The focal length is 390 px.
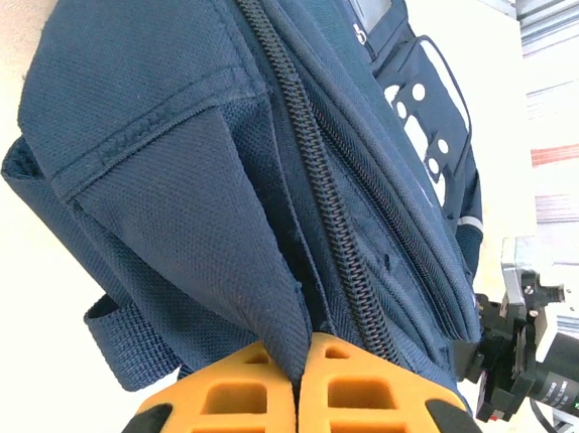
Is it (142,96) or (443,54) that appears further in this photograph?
(443,54)

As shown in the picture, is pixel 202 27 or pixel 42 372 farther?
pixel 42 372

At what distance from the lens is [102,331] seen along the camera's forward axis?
10.3cm

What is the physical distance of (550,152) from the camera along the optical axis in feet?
2.242

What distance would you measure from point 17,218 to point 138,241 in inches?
8.49

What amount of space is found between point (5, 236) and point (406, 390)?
266 mm

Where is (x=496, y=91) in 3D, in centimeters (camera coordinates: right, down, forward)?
(32.3, -19.6, 60.3)

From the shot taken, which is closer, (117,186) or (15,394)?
(117,186)

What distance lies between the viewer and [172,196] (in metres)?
0.078

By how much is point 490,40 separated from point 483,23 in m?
0.029

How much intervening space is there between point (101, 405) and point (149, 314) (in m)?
0.222

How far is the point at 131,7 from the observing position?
0.080 m

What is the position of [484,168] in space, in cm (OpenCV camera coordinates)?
(28.5, -7.0, 56.9)

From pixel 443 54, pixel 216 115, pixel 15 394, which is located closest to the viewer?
pixel 216 115

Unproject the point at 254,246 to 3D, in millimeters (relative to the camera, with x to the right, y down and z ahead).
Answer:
(-7, 6, 75)

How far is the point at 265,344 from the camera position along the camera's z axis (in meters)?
0.075

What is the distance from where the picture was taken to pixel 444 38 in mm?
529

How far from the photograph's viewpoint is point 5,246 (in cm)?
24.4

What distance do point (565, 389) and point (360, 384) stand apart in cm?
30.1

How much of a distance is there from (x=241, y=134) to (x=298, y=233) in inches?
0.93

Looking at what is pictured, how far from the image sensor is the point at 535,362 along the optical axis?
0.282 m

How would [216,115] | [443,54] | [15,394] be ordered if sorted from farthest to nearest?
[443,54] > [15,394] > [216,115]

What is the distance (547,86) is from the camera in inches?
26.85
